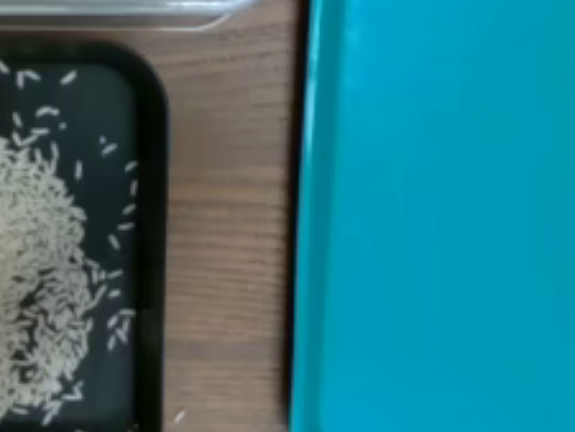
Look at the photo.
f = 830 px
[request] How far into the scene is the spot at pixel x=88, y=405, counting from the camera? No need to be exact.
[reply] 34 centimeters from the camera.
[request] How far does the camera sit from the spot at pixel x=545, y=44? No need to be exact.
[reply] About 35 centimeters.
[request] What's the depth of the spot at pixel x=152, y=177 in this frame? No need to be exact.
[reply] Estimated at 33 centimeters.
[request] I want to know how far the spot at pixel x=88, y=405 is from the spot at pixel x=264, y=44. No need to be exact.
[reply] 16 centimeters
